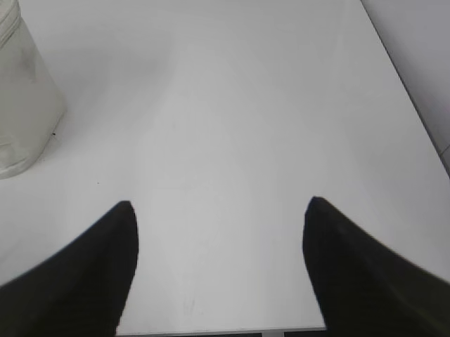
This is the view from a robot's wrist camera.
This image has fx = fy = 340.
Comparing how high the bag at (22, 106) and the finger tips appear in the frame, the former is higher.
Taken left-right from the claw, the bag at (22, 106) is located 0.182 meters left.
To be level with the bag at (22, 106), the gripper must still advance 0.218 meters.
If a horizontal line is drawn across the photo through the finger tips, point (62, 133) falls above it.
